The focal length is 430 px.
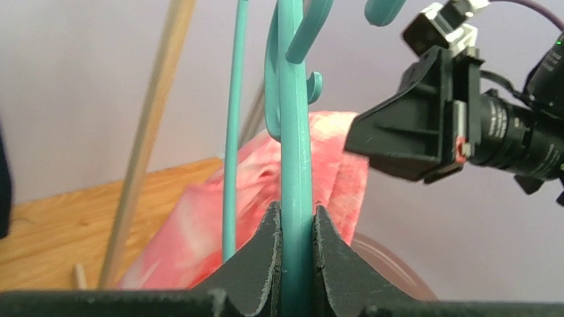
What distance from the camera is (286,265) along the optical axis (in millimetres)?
114

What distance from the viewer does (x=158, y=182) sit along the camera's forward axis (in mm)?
981

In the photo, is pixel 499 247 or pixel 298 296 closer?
pixel 298 296

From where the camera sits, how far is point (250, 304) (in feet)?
0.23

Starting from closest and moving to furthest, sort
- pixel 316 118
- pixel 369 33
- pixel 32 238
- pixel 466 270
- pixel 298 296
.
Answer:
pixel 298 296, pixel 316 118, pixel 32 238, pixel 466 270, pixel 369 33

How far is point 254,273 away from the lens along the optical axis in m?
0.09

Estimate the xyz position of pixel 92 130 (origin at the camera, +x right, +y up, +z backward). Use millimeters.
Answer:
(-352, 52, -805)

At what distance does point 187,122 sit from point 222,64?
15.7cm

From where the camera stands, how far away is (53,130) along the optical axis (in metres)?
0.75

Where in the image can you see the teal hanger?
(296, 118)

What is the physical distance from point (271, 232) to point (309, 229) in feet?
0.04

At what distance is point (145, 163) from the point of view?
45.3cm

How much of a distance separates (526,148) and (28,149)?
2.447 ft

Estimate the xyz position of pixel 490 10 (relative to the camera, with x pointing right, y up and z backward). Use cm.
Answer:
(37.1, 26.4, -73.2)

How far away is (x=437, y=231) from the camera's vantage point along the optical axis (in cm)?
84.7

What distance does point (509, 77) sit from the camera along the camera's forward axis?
2.392 ft

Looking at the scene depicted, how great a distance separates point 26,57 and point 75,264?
1.134ft

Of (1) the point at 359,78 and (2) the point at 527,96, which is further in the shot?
(1) the point at 359,78
